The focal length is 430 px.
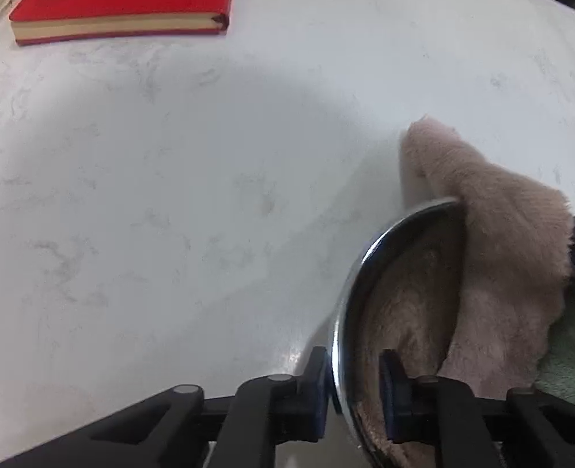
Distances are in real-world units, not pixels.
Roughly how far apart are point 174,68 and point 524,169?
250mm

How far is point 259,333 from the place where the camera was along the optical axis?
193 mm

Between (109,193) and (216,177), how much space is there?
6.0cm

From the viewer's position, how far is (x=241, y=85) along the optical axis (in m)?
0.27

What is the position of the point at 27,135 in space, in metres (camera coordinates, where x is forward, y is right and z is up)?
(0.232, -0.167, 0.063)

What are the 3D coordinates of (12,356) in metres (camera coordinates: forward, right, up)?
(0.171, -0.135, -0.055)

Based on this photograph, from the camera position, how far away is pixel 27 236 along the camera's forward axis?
0.659 ft

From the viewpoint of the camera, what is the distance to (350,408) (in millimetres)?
127

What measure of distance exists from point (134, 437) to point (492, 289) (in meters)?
0.14

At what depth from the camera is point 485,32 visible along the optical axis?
1.149 feet

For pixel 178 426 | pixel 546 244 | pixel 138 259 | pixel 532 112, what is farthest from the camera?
pixel 532 112

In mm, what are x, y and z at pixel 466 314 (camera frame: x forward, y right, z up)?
(153, 68, -31)

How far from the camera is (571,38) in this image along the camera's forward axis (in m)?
0.39

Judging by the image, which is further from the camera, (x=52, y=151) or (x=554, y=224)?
(x=52, y=151)

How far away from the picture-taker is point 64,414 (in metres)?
0.16

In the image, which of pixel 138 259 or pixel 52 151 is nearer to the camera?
pixel 138 259

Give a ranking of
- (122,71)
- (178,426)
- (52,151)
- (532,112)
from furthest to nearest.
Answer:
(532,112) > (122,71) > (52,151) > (178,426)

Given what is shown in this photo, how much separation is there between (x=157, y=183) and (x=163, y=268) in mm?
49

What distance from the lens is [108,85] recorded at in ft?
0.84

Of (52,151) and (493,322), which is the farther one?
(52,151)

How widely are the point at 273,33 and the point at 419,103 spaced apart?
120 mm

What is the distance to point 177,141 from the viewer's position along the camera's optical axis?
0.24 meters

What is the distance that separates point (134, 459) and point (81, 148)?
0.692 ft
